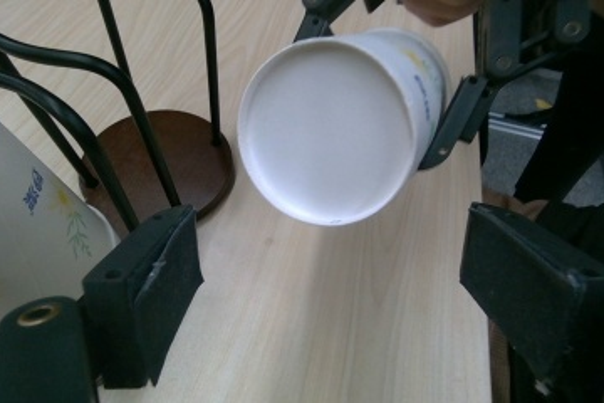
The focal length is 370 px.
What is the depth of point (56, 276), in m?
0.140
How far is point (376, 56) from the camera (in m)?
0.093
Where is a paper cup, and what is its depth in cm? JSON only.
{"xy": [343, 103], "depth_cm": 10.1}
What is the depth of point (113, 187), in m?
0.159
